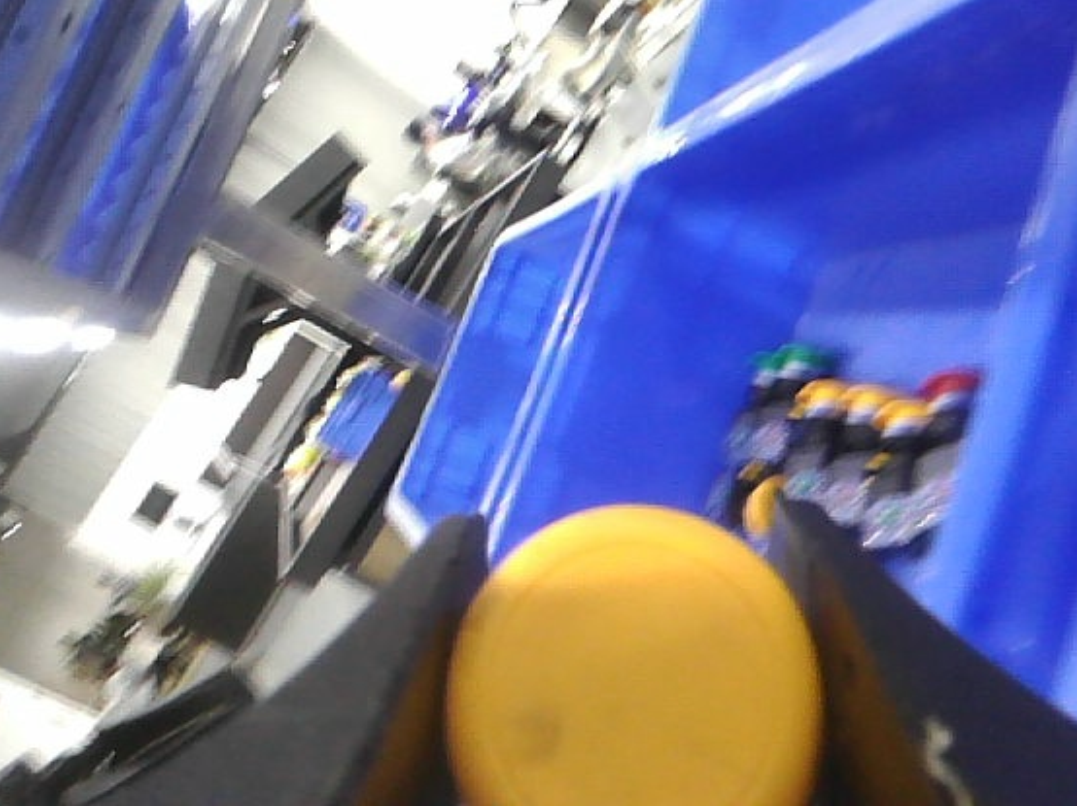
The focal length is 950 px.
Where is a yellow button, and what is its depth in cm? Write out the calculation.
Position in the image: (636, 669)
Endpoints: (453, 656), (813, 656)
Size in pixels = 813 − 453 = 360 px
Actual size ≈ 3.5 cm
Depth = focal length × actual size ÷ size in pixels = 950 × 3.5 ÷ 360 = 9.2 cm
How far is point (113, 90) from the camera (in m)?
0.656
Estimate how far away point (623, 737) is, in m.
0.092
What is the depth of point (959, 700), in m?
0.073
